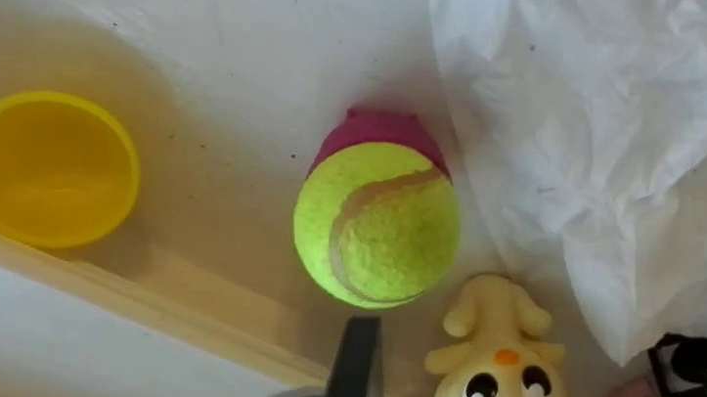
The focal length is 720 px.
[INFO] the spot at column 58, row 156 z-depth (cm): 30.5
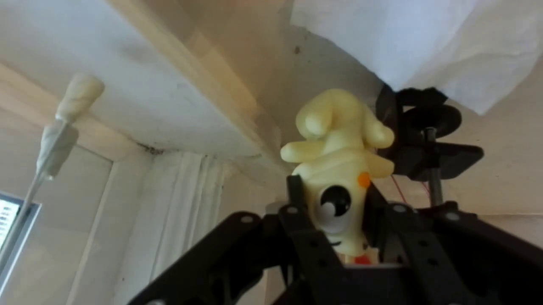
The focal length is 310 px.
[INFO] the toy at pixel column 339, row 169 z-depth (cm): 15.1
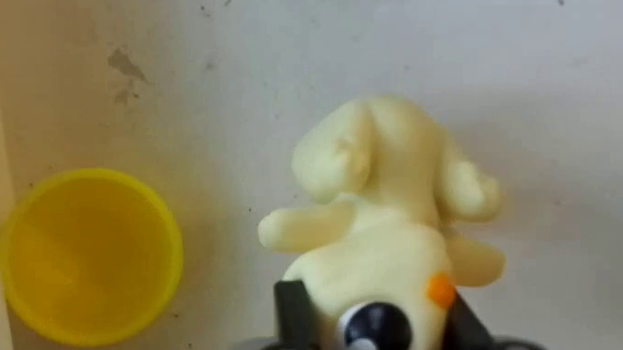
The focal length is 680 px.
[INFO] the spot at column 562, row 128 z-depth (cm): 23.0
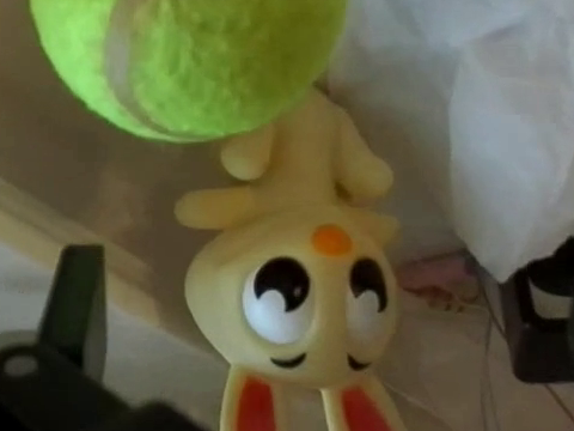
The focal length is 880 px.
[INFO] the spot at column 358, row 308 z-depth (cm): 23.1
